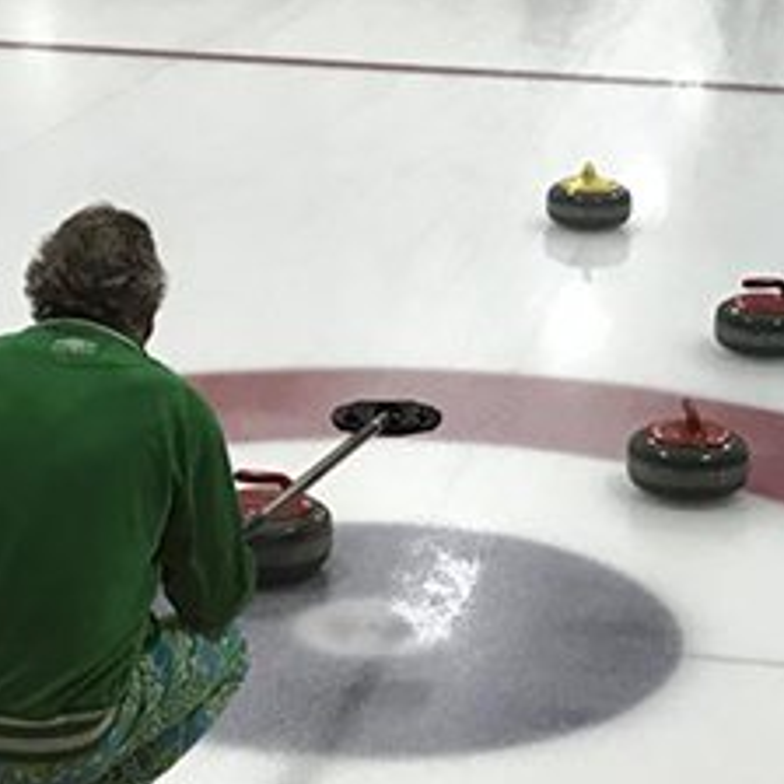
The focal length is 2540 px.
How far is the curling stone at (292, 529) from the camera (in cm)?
475.0
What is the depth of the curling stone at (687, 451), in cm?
530.9
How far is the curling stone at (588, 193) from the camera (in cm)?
775.8
